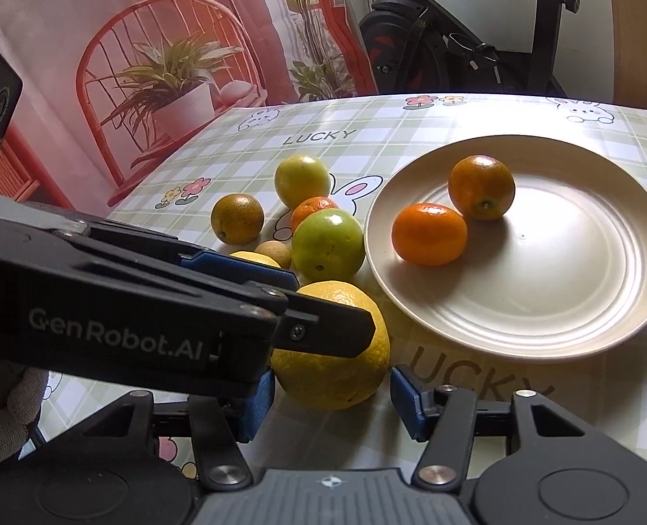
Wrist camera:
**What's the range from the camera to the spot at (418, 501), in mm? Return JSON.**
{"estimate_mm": 46}

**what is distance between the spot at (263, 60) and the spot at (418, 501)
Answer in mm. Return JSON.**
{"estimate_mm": 907}

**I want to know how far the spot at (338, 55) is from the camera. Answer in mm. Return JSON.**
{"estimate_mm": 1001}

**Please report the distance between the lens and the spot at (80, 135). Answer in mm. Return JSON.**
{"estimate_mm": 551}

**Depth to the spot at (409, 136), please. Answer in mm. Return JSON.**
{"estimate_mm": 335}

